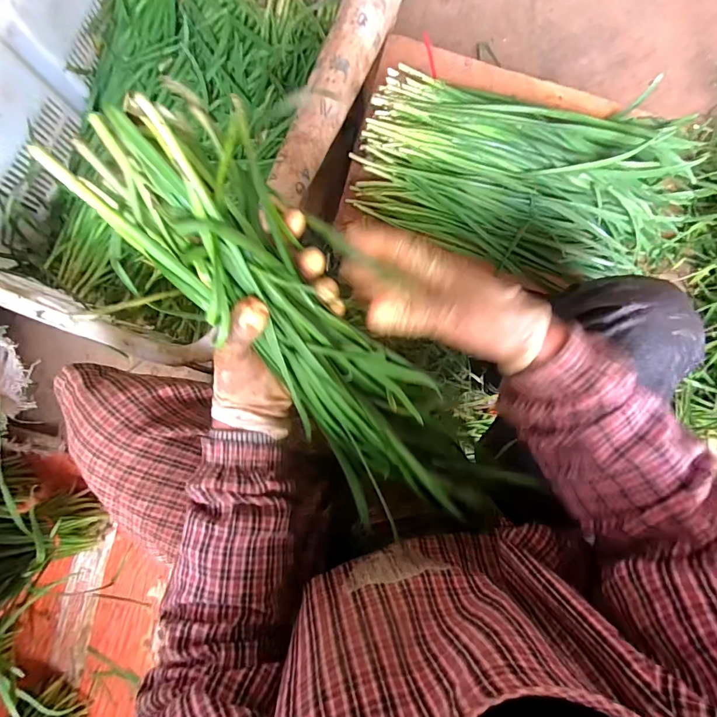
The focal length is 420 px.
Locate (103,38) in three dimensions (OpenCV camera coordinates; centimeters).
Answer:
(-37.4, -46.9, 61.9)

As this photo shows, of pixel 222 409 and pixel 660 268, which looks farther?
pixel 660 268

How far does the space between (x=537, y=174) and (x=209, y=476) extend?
20.97 inches

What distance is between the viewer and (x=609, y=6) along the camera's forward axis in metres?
0.863

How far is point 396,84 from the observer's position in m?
0.546

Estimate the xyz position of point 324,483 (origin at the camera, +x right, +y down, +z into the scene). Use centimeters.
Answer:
(-4.0, 14.8, 50.1)

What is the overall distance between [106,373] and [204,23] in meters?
0.551

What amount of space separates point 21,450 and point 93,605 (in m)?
0.291

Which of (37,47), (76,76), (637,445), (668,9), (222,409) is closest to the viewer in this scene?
(637,445)

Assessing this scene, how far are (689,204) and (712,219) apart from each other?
5.2 cm

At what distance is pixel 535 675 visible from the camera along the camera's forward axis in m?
0.200

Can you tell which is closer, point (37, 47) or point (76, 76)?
point (37, 47)

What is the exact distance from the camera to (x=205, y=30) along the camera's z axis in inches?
24.61

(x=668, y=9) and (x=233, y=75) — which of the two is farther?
(x=668, y=9)

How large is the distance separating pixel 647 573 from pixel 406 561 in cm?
16.3

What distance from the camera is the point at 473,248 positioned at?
0.592 meters

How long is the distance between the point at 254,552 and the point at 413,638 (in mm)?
132

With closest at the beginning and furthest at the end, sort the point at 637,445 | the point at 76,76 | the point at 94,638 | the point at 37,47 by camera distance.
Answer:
1. the point at 637,445
2. the point at 37,47
3. the point at 76,76
4. the point at 94,638

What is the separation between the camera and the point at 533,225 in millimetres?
582

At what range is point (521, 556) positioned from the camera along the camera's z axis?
327mm

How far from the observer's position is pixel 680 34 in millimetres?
872

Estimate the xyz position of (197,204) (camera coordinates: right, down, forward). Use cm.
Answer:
(-9.6, -9.2, 25.2)

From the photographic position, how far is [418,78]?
1.791ft
